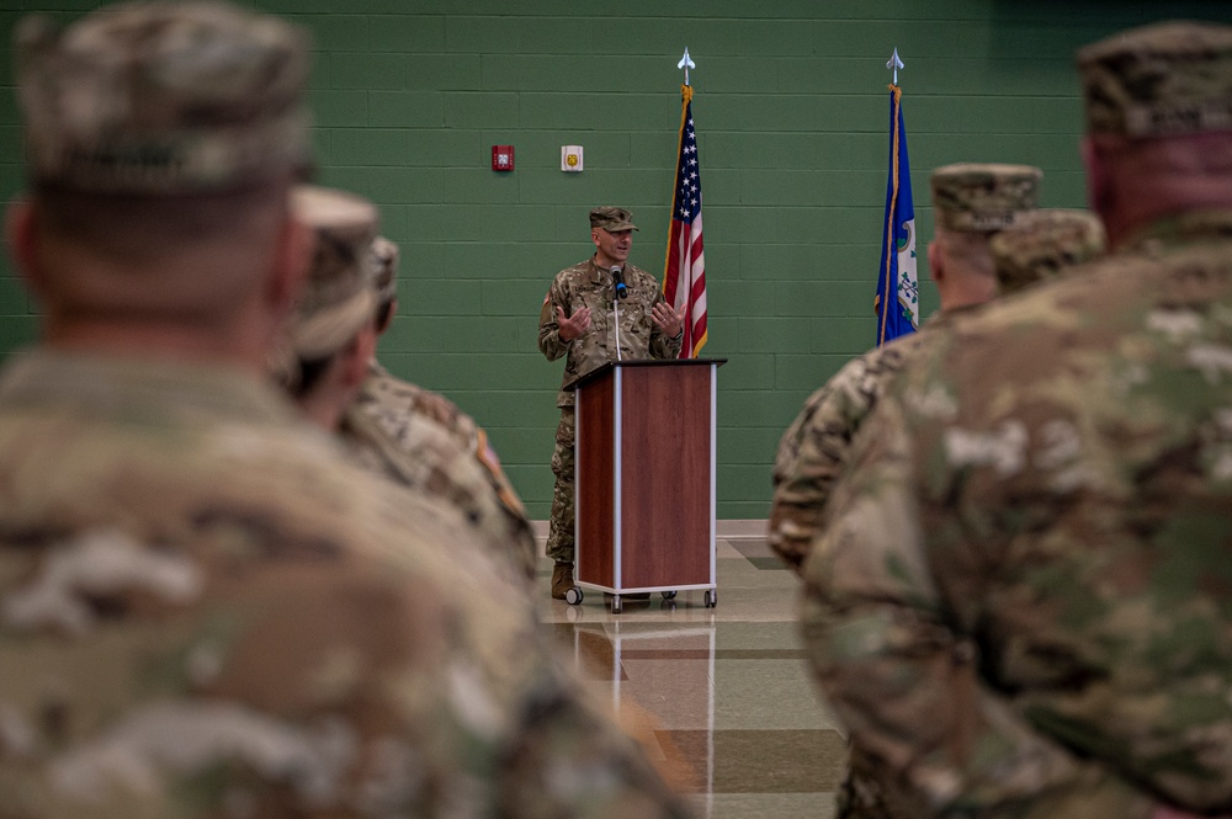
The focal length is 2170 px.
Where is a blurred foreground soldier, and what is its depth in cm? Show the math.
Location: (874, 370)
Endpoints: (770, 543), (1014, 166)
Apparent size = √((1014 - 770)² + (543 - 166)²) = 449 px
Actual size ≈ 100.1 cm
Depth = focal length · actual size / apparent size = 2170 · 100.1 / 449 = 483.8 cm
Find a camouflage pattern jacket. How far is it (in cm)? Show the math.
Location: (830, 441)
Endpoints: (771, 547), (939, 313)
Apparent size = √((939 - 771)² + (547 - 313)²) = 288 px
Actual size ≈ 62.7 cm
Depth = focal length · actual size / apparent size = 2170 · 62.7 / 288 = 472.4 cm
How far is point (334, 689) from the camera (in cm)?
317.4
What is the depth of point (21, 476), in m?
3.185
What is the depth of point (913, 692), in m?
3.651
